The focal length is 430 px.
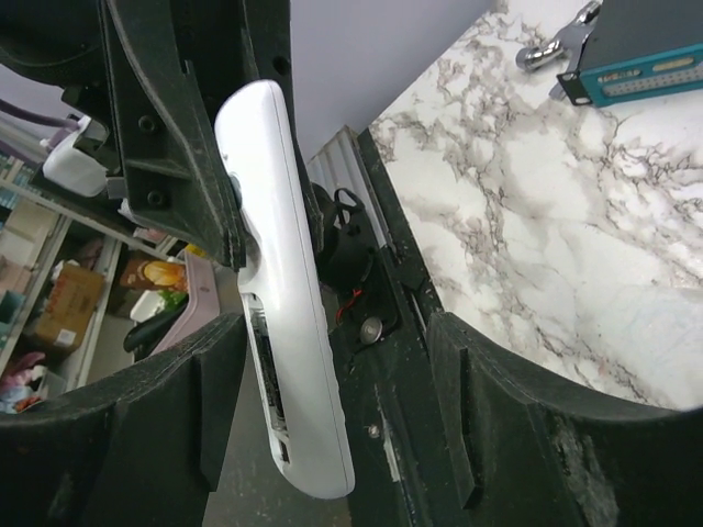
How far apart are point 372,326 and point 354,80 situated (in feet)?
1.279

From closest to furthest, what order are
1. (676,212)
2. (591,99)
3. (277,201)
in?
(277,201) → (676,212) → (591,99)

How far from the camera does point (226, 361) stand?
125 mm

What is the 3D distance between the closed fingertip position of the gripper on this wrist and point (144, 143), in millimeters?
108

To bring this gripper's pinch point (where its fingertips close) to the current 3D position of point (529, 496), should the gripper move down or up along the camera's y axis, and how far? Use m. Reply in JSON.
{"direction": "down", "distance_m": 0.017}

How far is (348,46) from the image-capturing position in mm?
604

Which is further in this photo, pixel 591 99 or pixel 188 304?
pixel 188 304

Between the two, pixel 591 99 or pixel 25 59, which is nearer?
pixel 25 59

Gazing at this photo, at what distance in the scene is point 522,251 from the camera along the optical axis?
1.221 ft

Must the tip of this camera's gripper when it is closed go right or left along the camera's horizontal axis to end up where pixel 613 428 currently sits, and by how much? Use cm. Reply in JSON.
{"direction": "right", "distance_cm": 3.3}

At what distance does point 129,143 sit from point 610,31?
37.7 cm

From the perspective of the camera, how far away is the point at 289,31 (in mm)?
178

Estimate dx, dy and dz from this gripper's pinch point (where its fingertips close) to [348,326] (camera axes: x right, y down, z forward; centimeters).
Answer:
(0.0, 4.8, 33.1)

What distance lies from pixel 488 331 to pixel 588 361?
8.3cm

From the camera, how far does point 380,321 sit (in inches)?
17.51

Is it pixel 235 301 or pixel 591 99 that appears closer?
pixel 591 99

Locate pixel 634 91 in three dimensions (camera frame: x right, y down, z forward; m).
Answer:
(0.229, -0.143, 0.349)

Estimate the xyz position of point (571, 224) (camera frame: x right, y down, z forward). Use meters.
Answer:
(0.178, -0.034, 0.351)

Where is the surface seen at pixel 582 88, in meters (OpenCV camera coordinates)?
(0.197, -0.153, 0.369)

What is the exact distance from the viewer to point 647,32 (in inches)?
12.80

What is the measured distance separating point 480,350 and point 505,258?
299 millimetres

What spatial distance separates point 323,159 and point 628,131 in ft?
1.475

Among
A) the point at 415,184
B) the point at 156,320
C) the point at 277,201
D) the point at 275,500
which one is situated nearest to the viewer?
the point at 277,201

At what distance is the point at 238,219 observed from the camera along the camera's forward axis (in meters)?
0.134

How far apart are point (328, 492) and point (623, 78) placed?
37.2 centimetres

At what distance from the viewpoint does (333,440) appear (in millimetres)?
138

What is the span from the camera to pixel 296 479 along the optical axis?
141 mm
